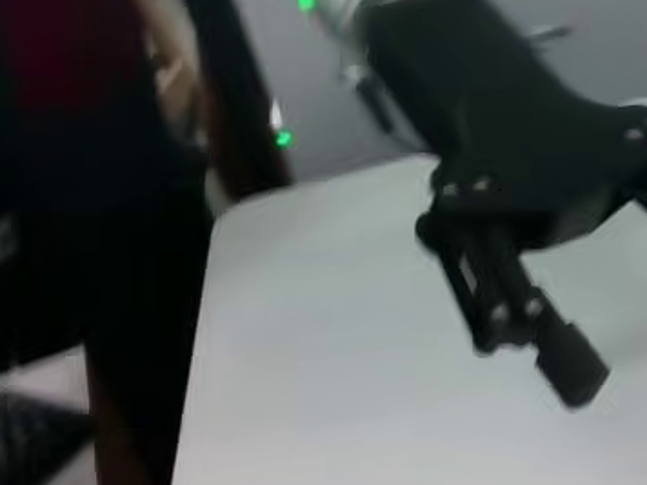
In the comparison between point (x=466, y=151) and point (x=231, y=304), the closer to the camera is point (x=466, y=151).
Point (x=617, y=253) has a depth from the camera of 56.4 cm.
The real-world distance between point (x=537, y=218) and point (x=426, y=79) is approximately 7.0 cm.
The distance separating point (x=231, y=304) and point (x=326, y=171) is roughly 22.6 cm.
